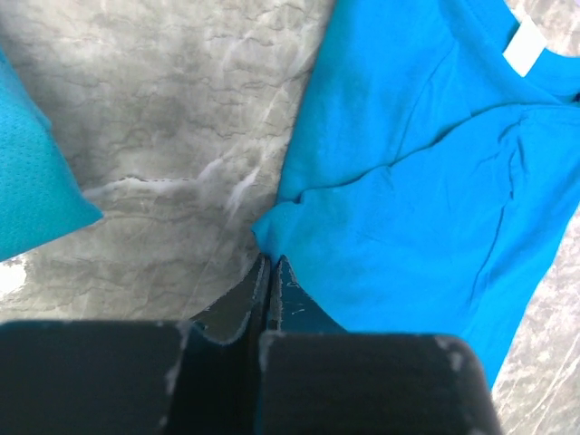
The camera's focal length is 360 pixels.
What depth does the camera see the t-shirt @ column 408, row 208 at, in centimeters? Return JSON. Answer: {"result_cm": 18.6}
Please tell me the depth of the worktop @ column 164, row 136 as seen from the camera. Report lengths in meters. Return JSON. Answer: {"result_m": 0.127}
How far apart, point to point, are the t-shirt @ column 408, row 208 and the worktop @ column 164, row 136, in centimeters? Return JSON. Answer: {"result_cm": 12.5}
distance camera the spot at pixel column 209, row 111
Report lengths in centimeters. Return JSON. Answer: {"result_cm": 13.2}
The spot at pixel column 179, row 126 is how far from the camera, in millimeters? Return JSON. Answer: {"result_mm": 129}
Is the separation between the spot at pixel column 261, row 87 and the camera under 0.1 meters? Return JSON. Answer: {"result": false}
